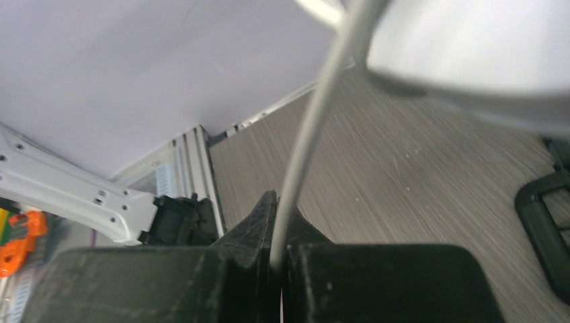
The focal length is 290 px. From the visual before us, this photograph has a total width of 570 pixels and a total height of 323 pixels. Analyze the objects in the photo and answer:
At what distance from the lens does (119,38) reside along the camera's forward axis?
50.3 cm

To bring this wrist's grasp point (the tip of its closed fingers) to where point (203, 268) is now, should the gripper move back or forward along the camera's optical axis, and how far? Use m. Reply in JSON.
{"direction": "back", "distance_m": 0.114}

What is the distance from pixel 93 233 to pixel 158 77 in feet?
1.209

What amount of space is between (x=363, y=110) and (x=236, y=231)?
0.473 meters

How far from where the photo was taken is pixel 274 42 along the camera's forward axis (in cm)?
59.8

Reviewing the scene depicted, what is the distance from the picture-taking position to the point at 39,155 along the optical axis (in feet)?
0.950

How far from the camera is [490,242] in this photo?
0.342 m

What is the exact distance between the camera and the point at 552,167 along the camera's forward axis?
0.358m

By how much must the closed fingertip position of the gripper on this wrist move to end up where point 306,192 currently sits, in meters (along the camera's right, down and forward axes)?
(0.044, 0.026, 0.329)

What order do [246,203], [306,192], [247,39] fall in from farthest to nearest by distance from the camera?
[247,39] > [246,203] > [306,192]

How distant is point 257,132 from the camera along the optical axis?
601mm

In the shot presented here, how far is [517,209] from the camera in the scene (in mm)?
340

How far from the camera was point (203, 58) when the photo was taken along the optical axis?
1.889 feet

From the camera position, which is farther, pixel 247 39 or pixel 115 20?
pixel 247 39

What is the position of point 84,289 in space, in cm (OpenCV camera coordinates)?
(-2.2, 1.4, 3.2)

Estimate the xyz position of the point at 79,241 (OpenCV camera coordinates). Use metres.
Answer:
(-0.449, 0.171, 0.641)

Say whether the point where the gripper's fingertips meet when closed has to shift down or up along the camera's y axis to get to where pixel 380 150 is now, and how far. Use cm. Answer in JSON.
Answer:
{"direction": "up", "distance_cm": 4.2}

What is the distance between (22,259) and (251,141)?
1.932 ft

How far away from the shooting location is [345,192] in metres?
0.451

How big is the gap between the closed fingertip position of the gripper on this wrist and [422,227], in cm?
30.6

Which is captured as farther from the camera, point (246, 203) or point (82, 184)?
point (246, 203)

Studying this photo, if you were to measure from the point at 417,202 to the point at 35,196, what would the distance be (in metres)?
0.446

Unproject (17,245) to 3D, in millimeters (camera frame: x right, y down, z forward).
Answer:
(-609, 187, 664)

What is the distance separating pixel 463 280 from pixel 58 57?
0.644m

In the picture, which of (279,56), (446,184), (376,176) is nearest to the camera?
(446,184)

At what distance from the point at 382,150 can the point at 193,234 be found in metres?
0.318

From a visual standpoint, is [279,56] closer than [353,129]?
No
